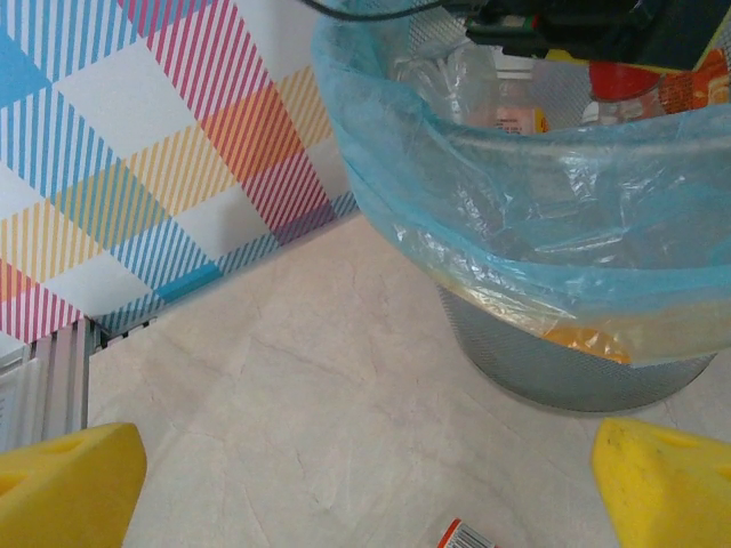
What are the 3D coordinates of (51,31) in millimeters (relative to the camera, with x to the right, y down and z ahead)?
(-251, -199, 362)

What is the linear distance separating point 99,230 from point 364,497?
400mm

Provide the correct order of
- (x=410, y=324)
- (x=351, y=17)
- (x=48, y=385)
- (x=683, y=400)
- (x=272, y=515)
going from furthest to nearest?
(x=48, y=385)
(x=410, y=324)
(x=272, y=515)
(x=683, y=400)
(x=351, y=17)

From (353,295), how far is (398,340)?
0.249 ft

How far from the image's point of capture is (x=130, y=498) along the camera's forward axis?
89 millimetres

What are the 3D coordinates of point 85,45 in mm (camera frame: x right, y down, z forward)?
(-233, -195, 376)

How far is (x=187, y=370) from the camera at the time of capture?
47.9 cm

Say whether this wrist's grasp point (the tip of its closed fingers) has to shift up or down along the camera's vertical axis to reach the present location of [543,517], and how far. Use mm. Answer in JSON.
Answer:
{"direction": "down", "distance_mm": 136}

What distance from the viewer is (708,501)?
64 millimetres

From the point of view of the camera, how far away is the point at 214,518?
37.9cm

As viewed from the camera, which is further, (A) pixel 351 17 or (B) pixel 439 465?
(B) pixel 439 465

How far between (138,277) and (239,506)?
1.057 feet

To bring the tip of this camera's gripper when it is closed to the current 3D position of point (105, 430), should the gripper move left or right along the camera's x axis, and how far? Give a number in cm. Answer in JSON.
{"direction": "left", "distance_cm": 5.0}

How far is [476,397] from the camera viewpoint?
0.38 metres

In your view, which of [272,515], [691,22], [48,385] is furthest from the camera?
[48,385]

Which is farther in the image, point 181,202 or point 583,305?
point 181,202

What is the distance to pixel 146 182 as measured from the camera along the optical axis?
1.577 ft

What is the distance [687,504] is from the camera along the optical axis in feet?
0.22

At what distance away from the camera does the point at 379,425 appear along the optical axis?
15.19 inches

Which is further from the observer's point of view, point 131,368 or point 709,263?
point 131,368

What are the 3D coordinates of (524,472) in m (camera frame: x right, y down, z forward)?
(0.123, 0.147, 0.334)

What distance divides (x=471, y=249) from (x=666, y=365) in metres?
0.20

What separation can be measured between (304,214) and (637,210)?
491mm

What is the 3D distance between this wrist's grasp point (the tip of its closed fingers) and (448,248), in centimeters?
9.3

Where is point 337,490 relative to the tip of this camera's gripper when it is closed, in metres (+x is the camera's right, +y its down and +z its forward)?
(-0.020, 0.140, 0.272)

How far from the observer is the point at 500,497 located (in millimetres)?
329

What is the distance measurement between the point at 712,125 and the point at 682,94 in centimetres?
20.3
